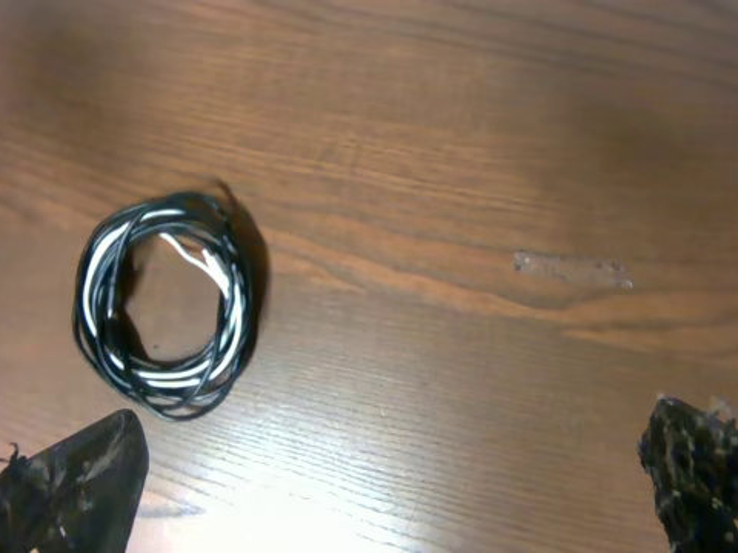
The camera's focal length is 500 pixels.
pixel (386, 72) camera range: 37.5 cm
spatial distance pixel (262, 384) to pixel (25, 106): 30.5 cm
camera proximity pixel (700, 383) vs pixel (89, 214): pixel (700, 383)
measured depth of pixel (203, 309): 37.7 cm
